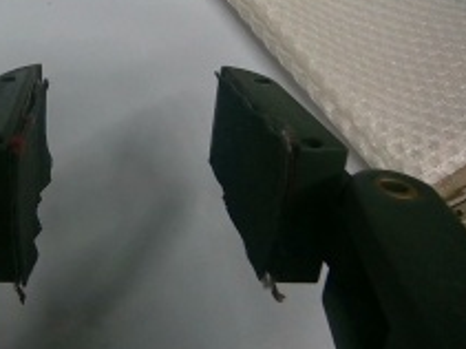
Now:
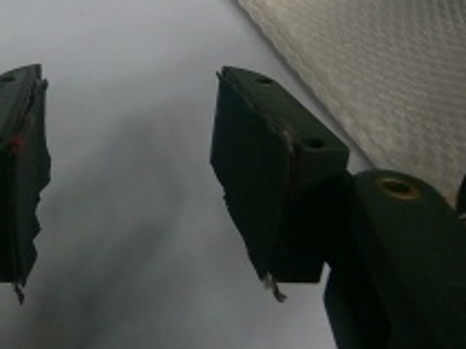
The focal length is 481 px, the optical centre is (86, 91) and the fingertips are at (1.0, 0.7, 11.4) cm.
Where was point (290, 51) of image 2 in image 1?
[268, 35]
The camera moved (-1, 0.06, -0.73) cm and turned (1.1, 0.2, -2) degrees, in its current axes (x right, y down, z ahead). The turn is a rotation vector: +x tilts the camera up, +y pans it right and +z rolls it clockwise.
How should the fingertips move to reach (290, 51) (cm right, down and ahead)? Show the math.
Same point in image 1: (268, 35)
Lens distortion: small
Corrected for the turn = (268, 35) rotated by (-1.1, -0.2, 2) degrees = (267, 51)
Parallax in x = 267 - 290 = -23 px
Pixels from centre = 267 - 86 = 181 px
Depth = (focal length · move right - pixels from centre · move ahead) / parallax = (481 · (-1) - 181 · (-0.73)) / (-23) = (-481 - (-132.13)) / (-23) = -348.87 / (-23) = 15.2 cm
Right of the camera = (x - centre x) · depth / focal length = (290 - 86) · 15.2 / 481 = 6.4 cm
Down from the camera = (y - centre y) · depth / focal length = (51 - 91) · 15.2 / 481 = -1.3 cm
Offset = (right, down, depth) - fingertips = (6.4, -1.3, 15.2) - (1.0, 0.7, 11.4) = (5.4, -2.0, 3.8) cm
Between the fingers? no
